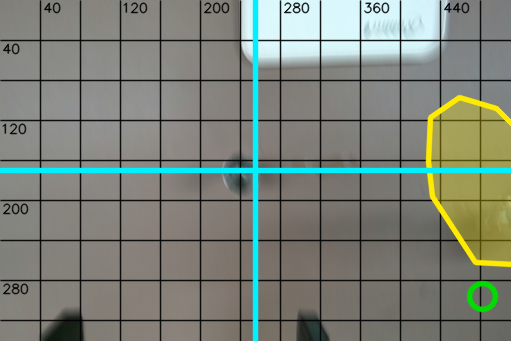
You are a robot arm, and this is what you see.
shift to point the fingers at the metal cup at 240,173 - Right by 47 mm, then up by 67 mm.
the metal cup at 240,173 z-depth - 499 mm.
